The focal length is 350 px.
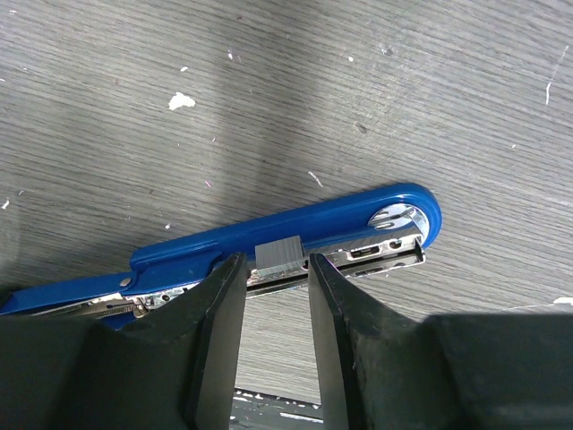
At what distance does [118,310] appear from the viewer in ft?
0.57

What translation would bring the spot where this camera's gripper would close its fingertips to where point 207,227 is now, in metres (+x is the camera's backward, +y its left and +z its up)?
(-0.025, 0.035, 0.014)

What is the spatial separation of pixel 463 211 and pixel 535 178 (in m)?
0.03

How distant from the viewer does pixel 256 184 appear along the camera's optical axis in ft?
0.53

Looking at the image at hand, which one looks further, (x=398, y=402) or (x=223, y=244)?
(x=223, y=244)

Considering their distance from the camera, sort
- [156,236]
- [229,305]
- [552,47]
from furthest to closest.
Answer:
[156,236] > [552,47] > [229,305]

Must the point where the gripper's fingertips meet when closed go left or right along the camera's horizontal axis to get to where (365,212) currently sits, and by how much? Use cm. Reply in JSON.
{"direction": "right", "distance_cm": 3.9}

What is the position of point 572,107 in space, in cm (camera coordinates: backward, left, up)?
(-13.7, -11.5, 4.4)

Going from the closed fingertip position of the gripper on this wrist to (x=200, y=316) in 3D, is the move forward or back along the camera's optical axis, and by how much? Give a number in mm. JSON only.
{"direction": "back", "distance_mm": 69}

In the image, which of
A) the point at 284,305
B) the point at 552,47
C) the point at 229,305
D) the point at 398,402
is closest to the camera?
the point at 398,402

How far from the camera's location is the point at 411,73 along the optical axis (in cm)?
13.2

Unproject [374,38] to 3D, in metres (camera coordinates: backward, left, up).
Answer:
(-0.126, -0.033, 0.065)

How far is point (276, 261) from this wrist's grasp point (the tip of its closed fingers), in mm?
2

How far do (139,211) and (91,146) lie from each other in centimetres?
3.6

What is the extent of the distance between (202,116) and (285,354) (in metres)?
0.16

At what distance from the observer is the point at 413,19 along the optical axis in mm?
122

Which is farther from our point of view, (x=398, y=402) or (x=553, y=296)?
(x=553, y=296)

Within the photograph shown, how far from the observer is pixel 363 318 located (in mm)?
79

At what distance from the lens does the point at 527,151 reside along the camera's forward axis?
0.485 ft

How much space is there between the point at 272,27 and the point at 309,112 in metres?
0.03

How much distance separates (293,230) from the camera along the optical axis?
6.39 inches

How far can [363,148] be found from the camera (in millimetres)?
149

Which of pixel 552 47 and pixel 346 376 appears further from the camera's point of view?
pixel 552 47

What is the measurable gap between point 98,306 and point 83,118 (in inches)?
3.52

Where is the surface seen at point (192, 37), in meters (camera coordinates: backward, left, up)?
(-0.127, 0.033, 0.066)

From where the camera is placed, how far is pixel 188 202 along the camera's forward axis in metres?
0.17
